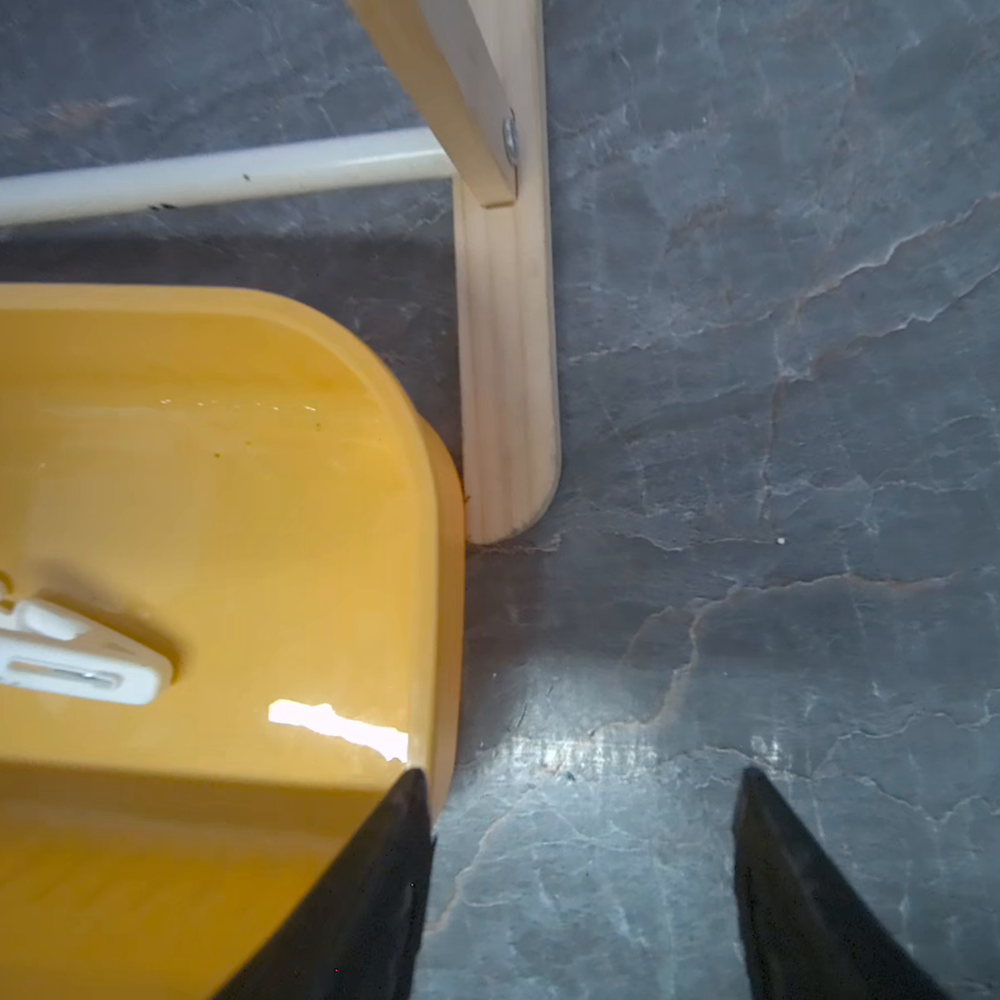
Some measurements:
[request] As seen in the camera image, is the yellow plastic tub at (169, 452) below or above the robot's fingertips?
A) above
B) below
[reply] A)
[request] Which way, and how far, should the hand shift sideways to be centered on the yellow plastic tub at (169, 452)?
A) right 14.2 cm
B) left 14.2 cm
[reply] B)
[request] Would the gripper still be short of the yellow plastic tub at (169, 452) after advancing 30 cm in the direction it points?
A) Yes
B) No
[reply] B)
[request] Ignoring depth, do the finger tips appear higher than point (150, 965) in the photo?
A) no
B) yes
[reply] B)
